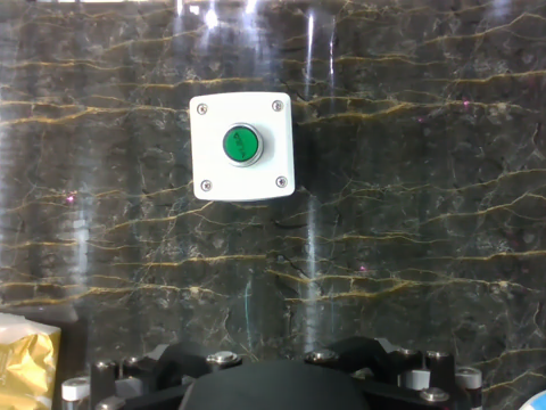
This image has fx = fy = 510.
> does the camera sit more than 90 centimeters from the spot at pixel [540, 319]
No.
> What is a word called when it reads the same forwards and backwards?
It is called a palindrome.
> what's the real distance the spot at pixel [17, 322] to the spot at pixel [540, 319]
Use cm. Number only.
41.4
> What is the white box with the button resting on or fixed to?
It is on a dark, marble-patterned surface with gold veins.
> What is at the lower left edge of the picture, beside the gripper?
A shiny gold and white package.
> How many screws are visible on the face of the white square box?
Four screws.
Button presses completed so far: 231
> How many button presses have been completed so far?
231 button presses.
